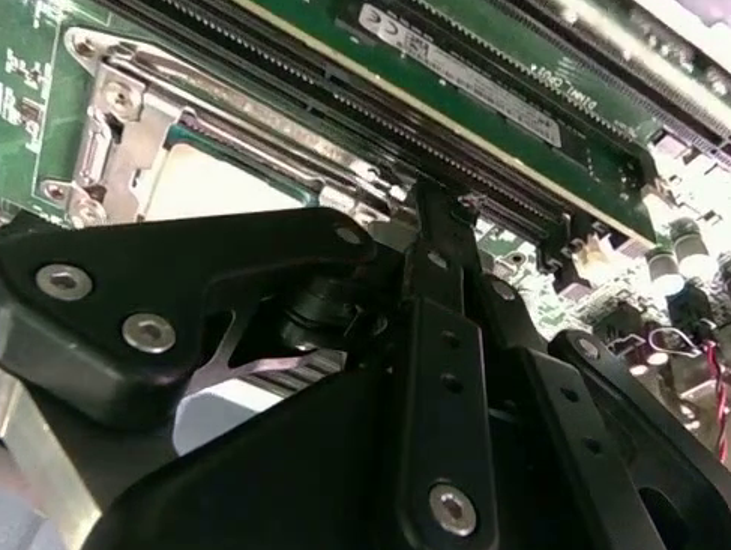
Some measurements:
<question>does the spot at (514, 9) exceed 20 centimetres in distance from the camera
Write 1 for yes and 0 for no.</question>
<answer>0</answer>
<question>Give me the depth of the spot at (146, 178). Round it. Say it as you would aloud.</question>
<answer>sixteen centimetres</answer>
<question>Between the spot at (3, 229) and the spot at (174, 74), what's closest to the camera?</question>
<answer>the spot at (174, 74)</answer>
